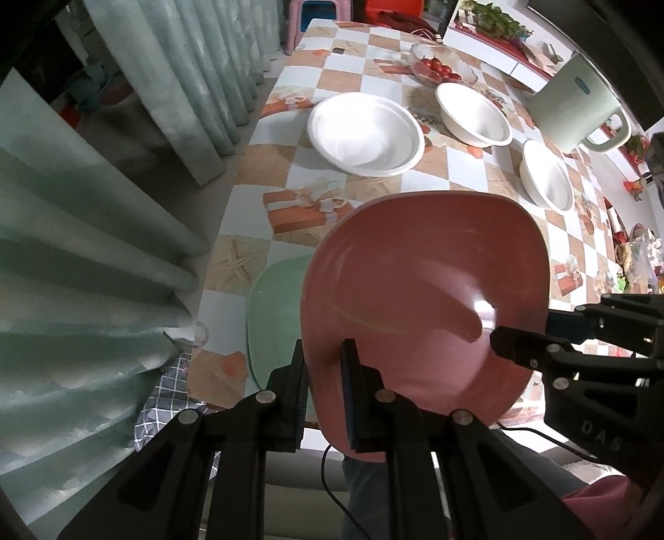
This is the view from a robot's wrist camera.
### Is there a pink plate in view? Return JSON.
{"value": true}

### Point to a checked tablecloth, then give the depth in centimetres. Return JSON.
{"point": [374, 183], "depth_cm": 27.3}

